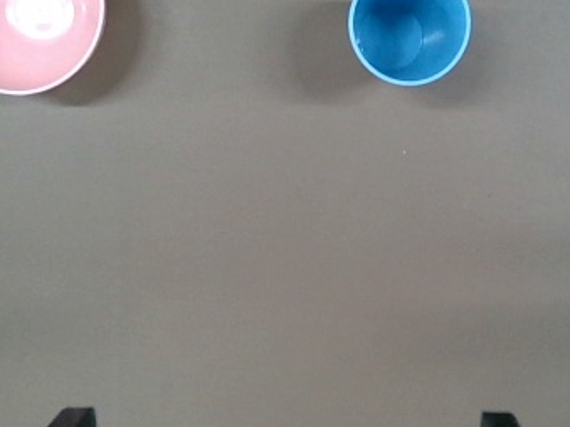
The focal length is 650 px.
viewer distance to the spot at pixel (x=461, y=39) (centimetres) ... 43
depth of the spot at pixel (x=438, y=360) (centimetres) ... 58
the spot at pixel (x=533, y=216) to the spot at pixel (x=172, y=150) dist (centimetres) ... 32
